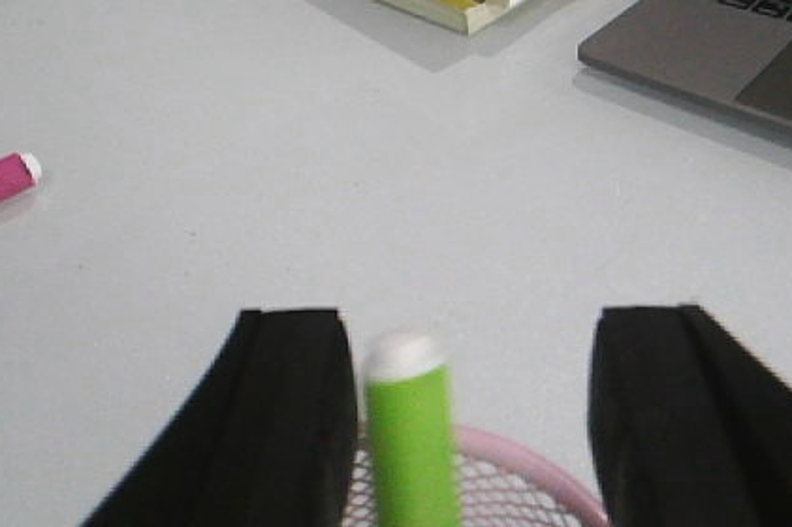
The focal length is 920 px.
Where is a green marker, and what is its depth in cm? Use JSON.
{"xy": [407, 381], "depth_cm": 15.1}
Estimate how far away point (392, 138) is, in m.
0.423
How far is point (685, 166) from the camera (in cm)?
40.1
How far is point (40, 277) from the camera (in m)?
0.351
